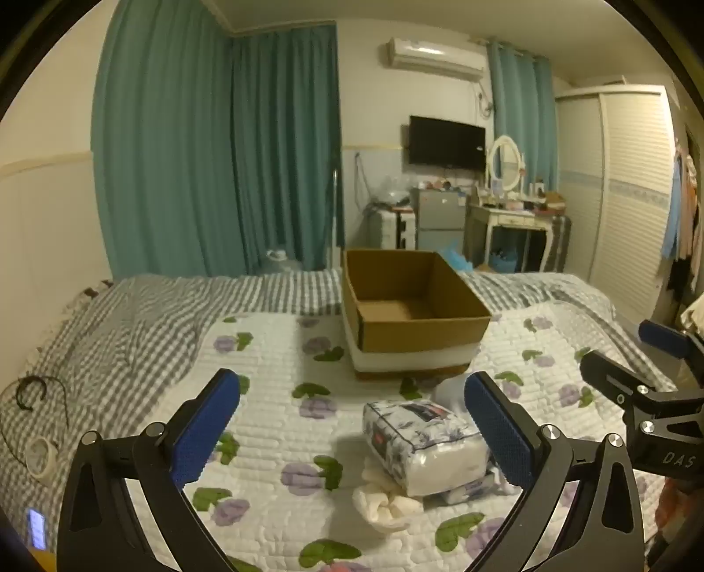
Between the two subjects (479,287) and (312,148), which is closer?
(479,287)

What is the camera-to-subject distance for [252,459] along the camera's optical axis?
0.26 m

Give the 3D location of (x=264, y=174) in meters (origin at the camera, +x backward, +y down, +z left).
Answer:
(-2.016, -1.000, 0.712)

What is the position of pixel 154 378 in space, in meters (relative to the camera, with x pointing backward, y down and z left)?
(-0.297, 0.117, 0.277)

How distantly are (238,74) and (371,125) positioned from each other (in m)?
1.25

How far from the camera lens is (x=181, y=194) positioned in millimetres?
1197

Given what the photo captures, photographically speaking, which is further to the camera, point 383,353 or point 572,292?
point 572,292

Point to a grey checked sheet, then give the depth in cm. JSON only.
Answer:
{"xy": [132, 321], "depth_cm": 42.5}

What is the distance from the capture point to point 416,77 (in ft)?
5.56

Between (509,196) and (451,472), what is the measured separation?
7.897 ft

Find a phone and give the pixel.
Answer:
(36, 528)

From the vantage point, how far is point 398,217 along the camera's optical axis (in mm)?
1812

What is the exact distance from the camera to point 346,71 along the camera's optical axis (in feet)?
5.53

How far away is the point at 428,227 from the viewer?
73.80 inches

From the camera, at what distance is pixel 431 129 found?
183.4 cm

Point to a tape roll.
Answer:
(40, 458)

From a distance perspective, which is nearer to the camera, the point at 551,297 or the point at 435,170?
the point at 551,297

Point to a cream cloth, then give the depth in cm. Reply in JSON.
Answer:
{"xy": [387, 506], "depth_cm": 16.7}

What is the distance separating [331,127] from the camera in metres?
1.94

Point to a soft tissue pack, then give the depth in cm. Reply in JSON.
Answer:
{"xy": [423, 445], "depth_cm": 18.0}

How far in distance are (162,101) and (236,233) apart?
1.29 metres

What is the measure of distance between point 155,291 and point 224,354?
15.40 inches
